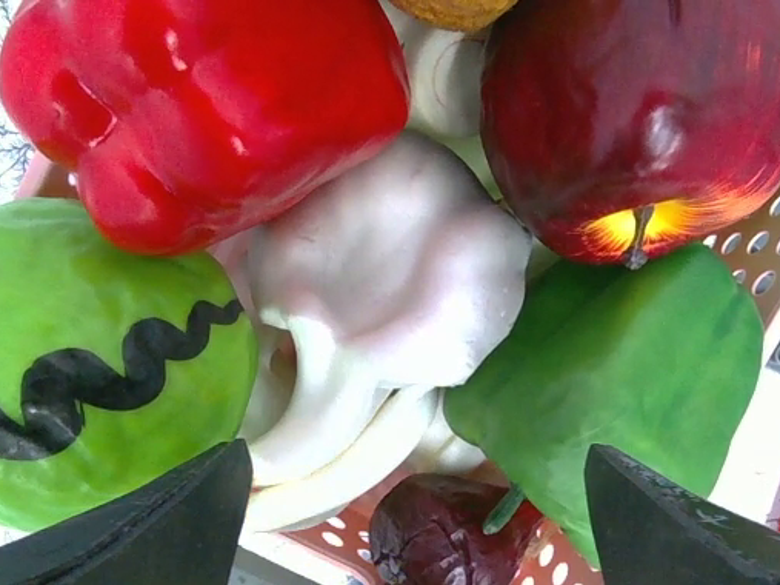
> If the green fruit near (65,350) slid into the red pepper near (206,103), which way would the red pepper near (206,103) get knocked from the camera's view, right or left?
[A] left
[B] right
B
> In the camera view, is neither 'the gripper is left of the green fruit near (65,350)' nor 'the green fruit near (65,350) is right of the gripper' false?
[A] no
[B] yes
A
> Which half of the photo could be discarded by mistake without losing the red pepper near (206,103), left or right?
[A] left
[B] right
B
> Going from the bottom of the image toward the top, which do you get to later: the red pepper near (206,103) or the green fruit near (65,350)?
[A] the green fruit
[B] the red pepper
B
